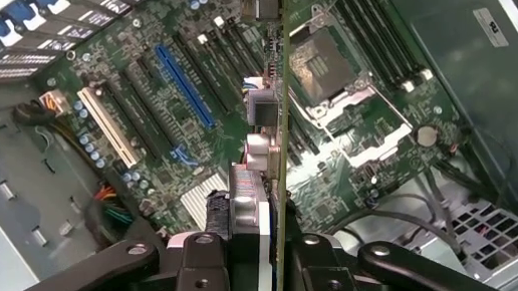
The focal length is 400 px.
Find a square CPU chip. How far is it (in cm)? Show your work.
Position in the image: (317, 63)
Opposite edges: (304, 41), (336, 93)
Size in the image = √((336 − 304)² + (93 − 41)²) = 61 px
Real size ≈ 5.8 cm
Depth = focal length × real size ÷ size in the image = 400 × 5.8 ÷ 61 = 38.0 cm
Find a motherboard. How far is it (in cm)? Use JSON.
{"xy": [153, 91], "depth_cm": 37.7}
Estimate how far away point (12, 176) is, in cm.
27.7
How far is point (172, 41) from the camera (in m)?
0.374
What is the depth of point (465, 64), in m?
0.320
